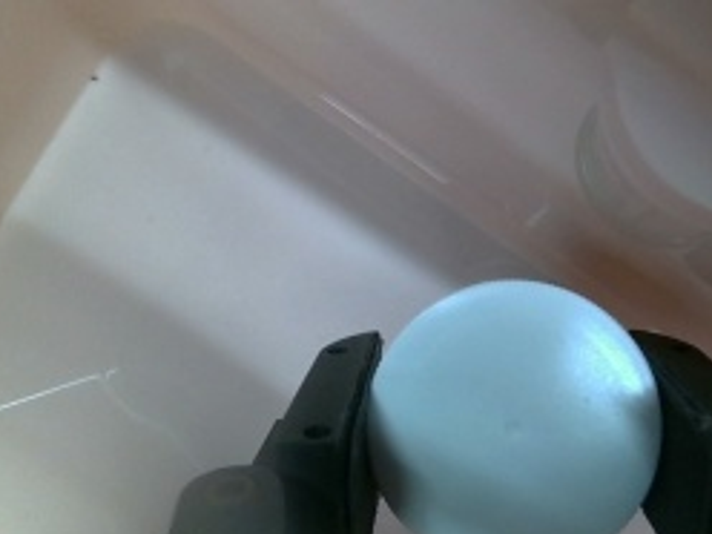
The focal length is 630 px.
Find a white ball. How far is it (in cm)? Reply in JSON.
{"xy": [512, 409], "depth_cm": 8.3}
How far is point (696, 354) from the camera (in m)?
0.094
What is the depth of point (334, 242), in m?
0.153
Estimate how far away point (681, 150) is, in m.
0.151
